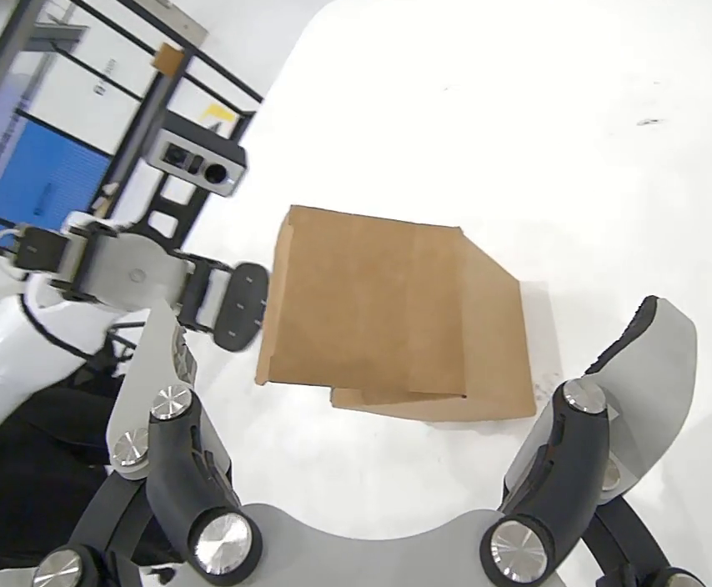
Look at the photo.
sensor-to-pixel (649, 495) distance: 0.17 m
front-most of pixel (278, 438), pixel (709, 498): pixel (709, 498)
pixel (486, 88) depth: 0.31 m
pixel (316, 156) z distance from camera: 0.48 m
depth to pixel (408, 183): 0.35 m
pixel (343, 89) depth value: 0.48 m
